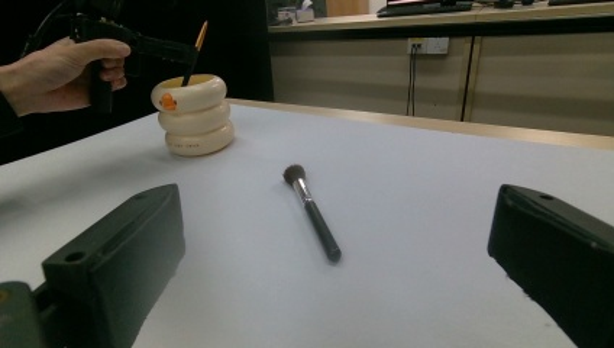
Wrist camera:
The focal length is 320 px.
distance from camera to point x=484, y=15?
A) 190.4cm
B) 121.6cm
B)
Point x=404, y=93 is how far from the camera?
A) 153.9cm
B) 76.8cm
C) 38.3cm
A)
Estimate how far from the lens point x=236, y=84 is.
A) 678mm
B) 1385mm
B)
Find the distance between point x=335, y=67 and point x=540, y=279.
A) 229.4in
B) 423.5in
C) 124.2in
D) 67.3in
D)
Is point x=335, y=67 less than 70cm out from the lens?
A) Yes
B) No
B)
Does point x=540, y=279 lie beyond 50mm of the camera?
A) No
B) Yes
B)
